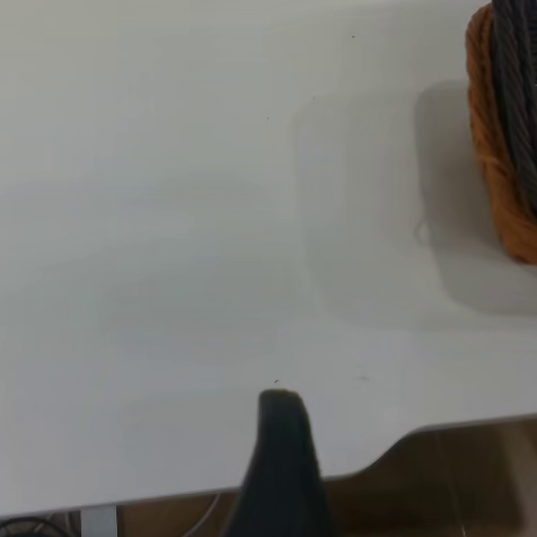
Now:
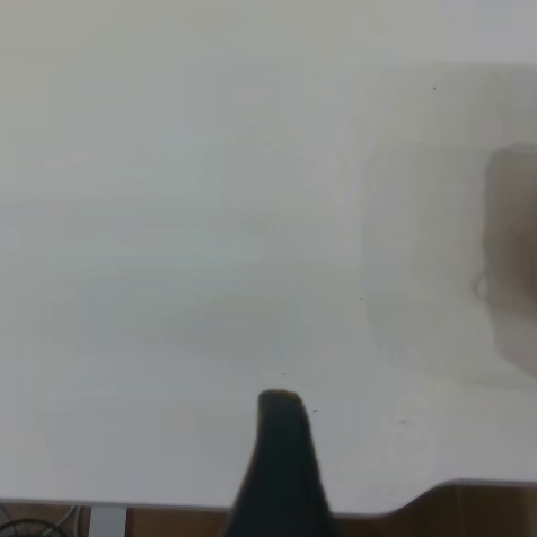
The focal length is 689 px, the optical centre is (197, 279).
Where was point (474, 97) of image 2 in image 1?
[391, 41]
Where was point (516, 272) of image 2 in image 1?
[454, 212]
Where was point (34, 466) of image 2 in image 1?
[4, 484]
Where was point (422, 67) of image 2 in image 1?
[336, 16]
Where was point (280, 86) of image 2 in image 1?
[197, 56]
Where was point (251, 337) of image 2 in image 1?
[204, 318]
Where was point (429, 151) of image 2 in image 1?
[354, 103]
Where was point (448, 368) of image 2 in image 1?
[401, 318]
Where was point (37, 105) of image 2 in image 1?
out of view
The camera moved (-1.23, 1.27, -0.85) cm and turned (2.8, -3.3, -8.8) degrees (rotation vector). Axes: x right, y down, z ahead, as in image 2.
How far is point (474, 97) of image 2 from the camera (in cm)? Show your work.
Same point in image 1: (391, 41)
Lens distortion: small
With the camera's turn undone = (391, 41) rotated by (-2.8, 3.3, 8.8) degrees = (463, 109)
Parallax in y = 109 - 97 = 12 px
Pixels from centre = 109 - 279 = -170 px
Depth = (focal length * move down - pixels from centre * move ahead) / parallax = (689 * 1.27 - (-170) * (-0.85)) / 12 = (875.03 - 144.5) / 12 = 730.53 / 12 = 60.9 cm
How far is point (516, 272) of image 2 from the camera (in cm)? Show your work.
Same point in image 1: (454, 212)
Lens distortion: small
With the camera's turn undone = (454, 212) rotated by (-2.8, 3.3, 8.8) degrees = (504, 289)
Parallax in y = 289 - 272 = 17 px
Pixels from centre = 289 - 279 = 10 px
Depth = (focal length * move down - pixels from centre * move ahead) / parallax = (689 * 1.27 - 10 * (-0.85)) / 17 = (875.03 - (-8.5)) / 17 = 883.53 / 17 = 52.0 cm
